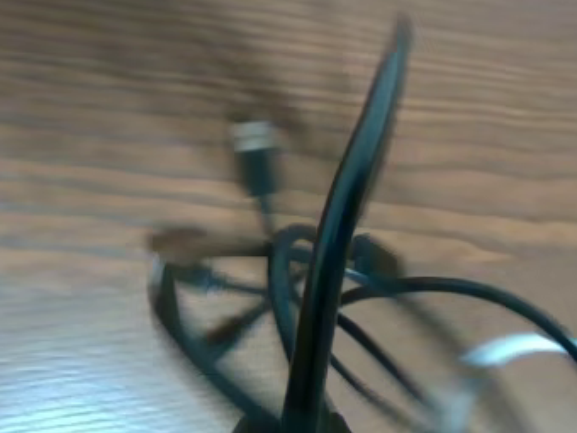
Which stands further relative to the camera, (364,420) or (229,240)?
(364,420)

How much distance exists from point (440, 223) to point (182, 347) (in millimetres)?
154

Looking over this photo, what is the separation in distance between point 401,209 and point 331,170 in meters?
0.046

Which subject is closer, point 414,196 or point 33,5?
point 33,5

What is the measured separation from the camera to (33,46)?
22.4cm

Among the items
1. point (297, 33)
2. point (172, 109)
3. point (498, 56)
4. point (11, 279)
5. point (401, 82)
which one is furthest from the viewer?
point (498, 56)

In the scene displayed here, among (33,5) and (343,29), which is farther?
(343,29)

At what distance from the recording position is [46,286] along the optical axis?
0.222 m

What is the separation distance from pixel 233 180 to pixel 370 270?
0.086 m

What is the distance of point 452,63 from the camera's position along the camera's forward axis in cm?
30.9

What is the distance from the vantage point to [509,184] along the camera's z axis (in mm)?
324

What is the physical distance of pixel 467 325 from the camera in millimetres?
309

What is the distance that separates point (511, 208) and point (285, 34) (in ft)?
0.543

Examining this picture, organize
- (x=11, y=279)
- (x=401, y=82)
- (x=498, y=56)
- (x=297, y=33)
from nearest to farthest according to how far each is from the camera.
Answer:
1. (x=11, y=279)
2. (x=297, y=33)
3. (x=401, y=82)
4. (x=498, y=56)

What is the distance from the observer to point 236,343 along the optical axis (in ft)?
0.832

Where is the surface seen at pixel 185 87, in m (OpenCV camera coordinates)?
(-0.045, -0.057, 0.248)

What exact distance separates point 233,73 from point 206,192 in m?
0.056

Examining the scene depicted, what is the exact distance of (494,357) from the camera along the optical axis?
31.7cm

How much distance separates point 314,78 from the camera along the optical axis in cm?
27.4

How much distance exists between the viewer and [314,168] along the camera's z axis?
0.895 feet

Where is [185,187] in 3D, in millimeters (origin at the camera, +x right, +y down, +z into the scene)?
(-45, -13, 246)

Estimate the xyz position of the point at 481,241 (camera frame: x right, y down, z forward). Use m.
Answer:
(0.110, 0.015, 0.315)
